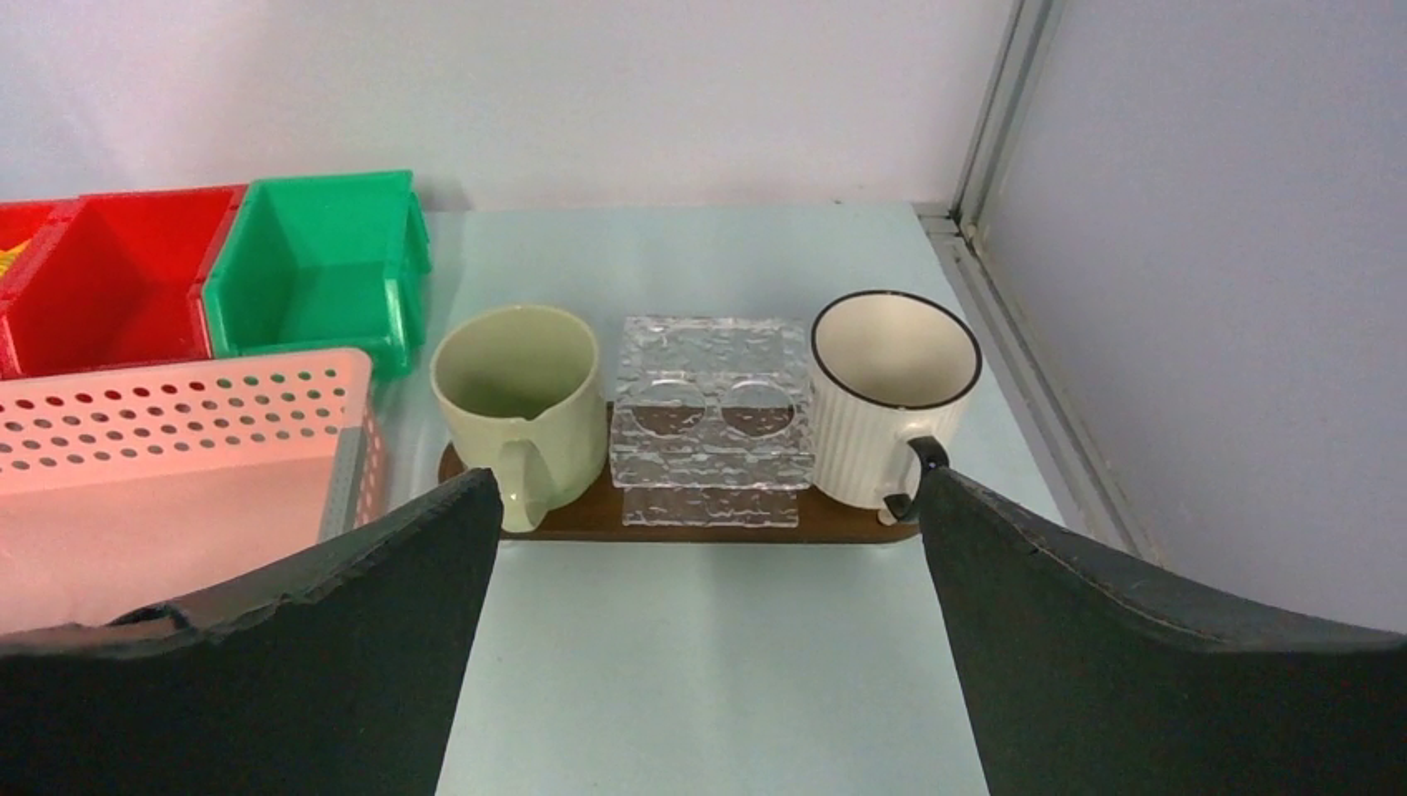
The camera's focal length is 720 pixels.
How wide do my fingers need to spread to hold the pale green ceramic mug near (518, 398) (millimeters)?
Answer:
About 81 mm
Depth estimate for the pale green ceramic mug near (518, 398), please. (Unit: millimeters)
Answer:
About 428 mm
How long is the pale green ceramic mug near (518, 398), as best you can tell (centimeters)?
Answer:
About 11.6 cm
